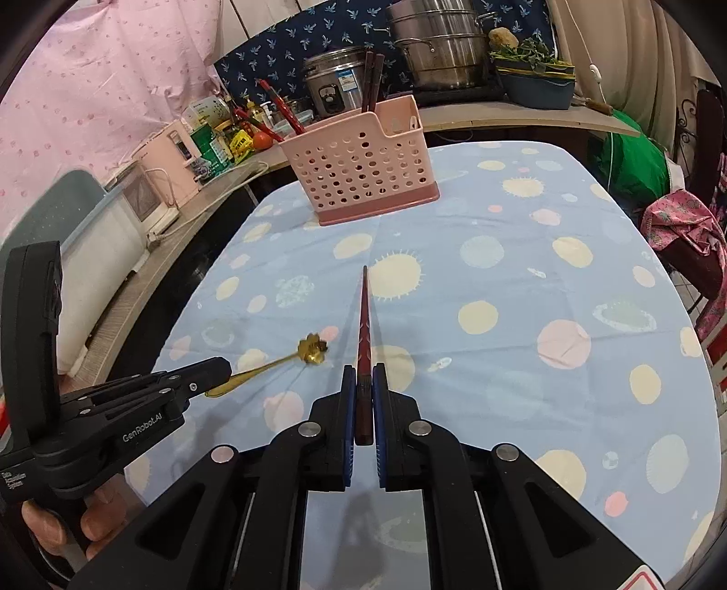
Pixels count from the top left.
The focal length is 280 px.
The spoon at x=312, y=349 — depth, in centimeters? No need to be exact. Digits only.
26
How far is point x=270, y=532 away from the spoon at x=312, y=349, in centimeters? No need to be exact. Digits only.
22
So how much further back is the rice cooker at x=339, y=86 than the pink perforated utensil basket at x=364, y=168, then, in centimeters? No need to be exact. Digits only.
36
What depth does the camera see point x=270, y=532 at, in centimeters? No need to be exact. Digits only.
4
distance from camera to point x=507, y=297, in centimeters? No need to be exact. Digits only.
23
